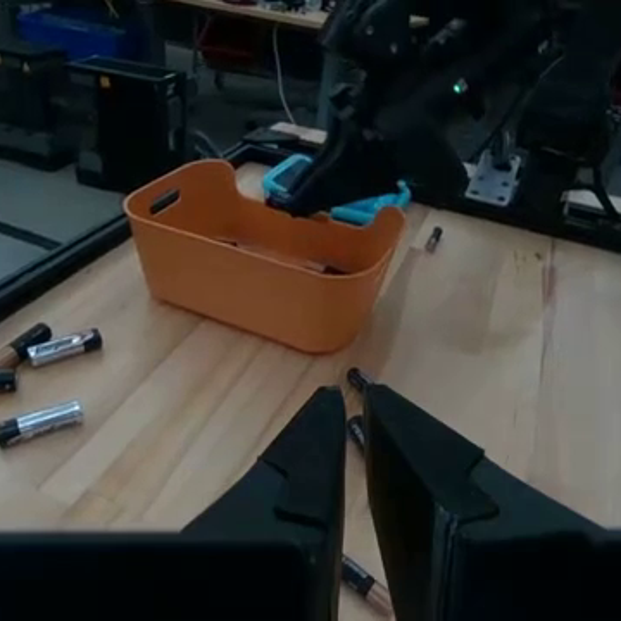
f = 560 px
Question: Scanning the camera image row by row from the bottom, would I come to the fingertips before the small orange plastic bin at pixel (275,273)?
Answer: yes

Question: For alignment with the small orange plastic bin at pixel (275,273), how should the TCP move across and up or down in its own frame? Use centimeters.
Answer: 2 left / 5 down

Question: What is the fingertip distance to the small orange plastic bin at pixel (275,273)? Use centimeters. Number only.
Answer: 28

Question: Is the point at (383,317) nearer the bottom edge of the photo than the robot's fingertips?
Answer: no

